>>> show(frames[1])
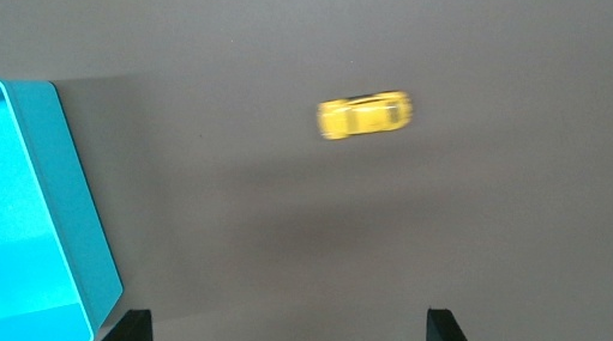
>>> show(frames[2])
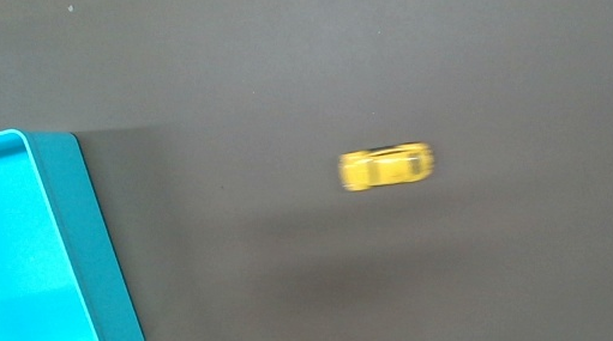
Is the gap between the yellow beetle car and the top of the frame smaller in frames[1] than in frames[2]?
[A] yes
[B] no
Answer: A
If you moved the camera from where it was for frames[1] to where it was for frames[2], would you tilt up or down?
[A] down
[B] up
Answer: B
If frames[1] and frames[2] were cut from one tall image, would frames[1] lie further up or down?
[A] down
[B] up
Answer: A
